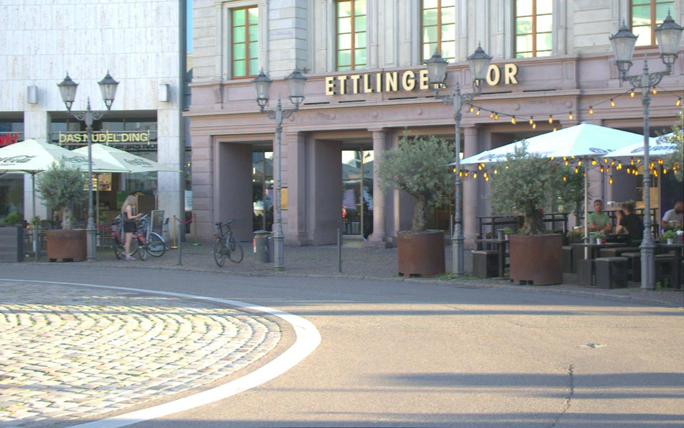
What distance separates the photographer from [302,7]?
117ft

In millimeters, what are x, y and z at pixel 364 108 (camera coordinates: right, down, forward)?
(707, -2817, 34157)

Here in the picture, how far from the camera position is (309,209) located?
116 ft

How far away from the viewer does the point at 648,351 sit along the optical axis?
38.4 ft

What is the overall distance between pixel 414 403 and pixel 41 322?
6.47 metres

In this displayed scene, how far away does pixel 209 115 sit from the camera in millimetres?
37663

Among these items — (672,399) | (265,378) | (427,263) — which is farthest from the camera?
(427,263)

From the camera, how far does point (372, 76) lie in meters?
34.0

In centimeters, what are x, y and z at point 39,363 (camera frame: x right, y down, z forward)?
(-255, 129, 1034)

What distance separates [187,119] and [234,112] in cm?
230

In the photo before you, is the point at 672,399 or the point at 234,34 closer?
the point at 672,399

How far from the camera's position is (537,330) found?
13.5 meters

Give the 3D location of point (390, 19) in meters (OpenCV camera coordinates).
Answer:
(1.45, -5.34, 34.63)

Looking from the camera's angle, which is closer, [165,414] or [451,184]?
[165,414]

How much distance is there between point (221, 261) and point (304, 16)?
954 centimetres

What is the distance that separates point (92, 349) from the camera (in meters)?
11.3

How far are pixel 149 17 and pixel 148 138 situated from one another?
12.5ft

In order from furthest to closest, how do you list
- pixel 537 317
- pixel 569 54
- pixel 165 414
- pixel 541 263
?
pixel 569 54 > pixel 541 263 > pixel 537 317 > pixel 165 414

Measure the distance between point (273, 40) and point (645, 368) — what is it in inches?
1053

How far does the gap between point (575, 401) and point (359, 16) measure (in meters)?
27.4

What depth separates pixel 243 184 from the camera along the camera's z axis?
38.1 metres

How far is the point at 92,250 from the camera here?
96.8ft

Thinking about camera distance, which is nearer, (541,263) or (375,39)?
(541,263)
